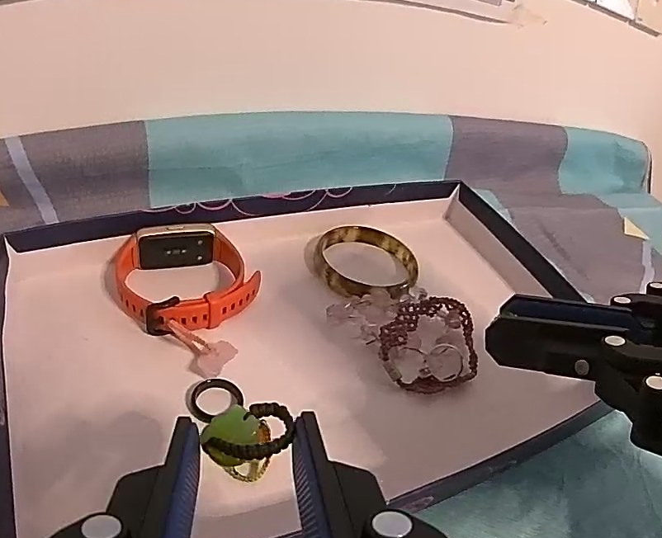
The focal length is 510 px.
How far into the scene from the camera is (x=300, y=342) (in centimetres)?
24.4

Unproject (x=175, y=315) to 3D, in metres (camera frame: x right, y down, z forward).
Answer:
(-0.071, 0.021, 0.223)

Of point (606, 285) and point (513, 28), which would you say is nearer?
point (606, 285)

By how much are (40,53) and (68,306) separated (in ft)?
0.551

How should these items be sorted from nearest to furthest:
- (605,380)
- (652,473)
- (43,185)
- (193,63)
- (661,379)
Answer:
(661,379) < (605,380) < (652,473) < (43,185) < (193,63)

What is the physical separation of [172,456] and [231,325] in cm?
14.7

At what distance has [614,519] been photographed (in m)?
0.194

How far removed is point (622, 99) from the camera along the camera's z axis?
20.95 inches

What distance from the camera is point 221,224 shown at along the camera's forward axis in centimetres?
28.3

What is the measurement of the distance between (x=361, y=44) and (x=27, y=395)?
324mm

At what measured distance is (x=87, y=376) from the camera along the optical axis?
7.89 inches

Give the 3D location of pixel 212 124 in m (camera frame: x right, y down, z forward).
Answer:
(-0.079, -0.101, 0.335)

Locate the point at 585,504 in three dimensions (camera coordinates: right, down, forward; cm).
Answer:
(12.5, 10.6, 20.0)

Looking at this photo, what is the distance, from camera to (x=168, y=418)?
19.5 centimetres

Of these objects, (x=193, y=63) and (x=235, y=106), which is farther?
(x=235, y=106)

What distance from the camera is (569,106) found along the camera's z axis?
0.496 m

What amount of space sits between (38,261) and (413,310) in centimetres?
20.0

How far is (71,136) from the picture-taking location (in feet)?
0.956

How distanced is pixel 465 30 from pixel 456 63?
0.102 ft

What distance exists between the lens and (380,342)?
0.247m

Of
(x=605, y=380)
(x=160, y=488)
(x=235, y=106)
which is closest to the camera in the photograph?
(x=160, y=488)

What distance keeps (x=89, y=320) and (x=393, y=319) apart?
5.96 inches

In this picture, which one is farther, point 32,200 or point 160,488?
point 32,200
